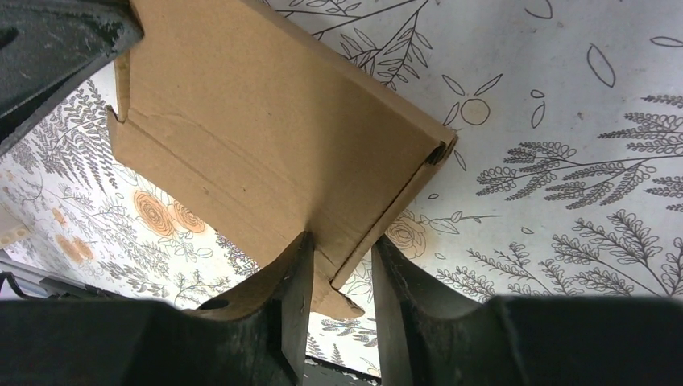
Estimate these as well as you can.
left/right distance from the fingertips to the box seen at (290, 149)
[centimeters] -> 2.0 cm left.
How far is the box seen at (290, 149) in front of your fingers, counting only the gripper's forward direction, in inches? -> Approximately 0.7 in.
